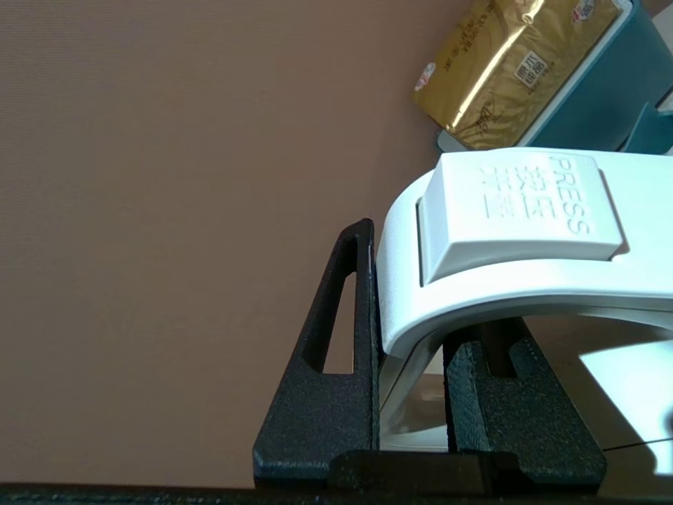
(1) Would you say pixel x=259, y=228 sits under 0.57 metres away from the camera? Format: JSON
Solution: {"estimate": true}
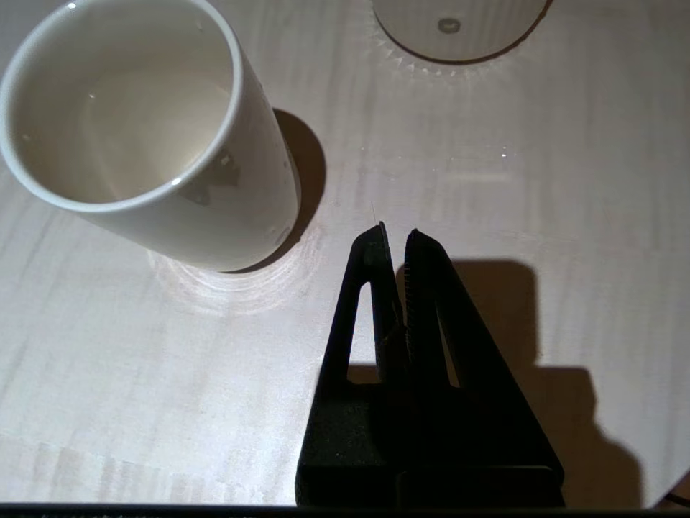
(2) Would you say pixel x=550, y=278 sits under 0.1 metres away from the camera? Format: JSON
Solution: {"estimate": false}
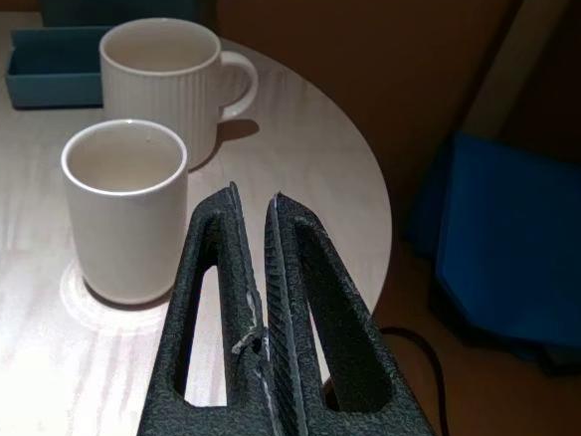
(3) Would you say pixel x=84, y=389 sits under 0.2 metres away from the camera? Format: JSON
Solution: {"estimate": false}
